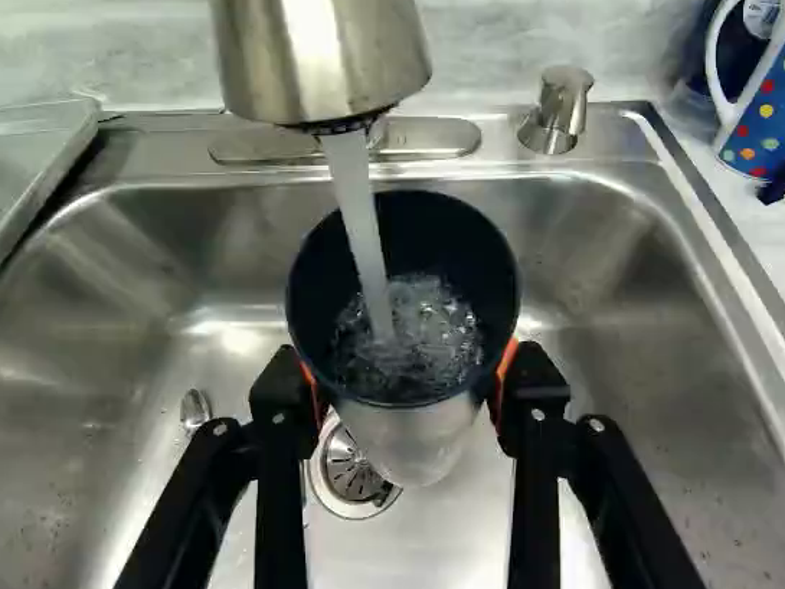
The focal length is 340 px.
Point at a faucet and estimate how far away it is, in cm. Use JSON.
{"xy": [320, 32], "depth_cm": 7.0}
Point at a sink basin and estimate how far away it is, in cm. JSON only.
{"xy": [140, 298], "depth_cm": 37.2}
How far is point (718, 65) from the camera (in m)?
0.270
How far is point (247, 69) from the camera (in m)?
0.075
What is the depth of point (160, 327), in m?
0.407
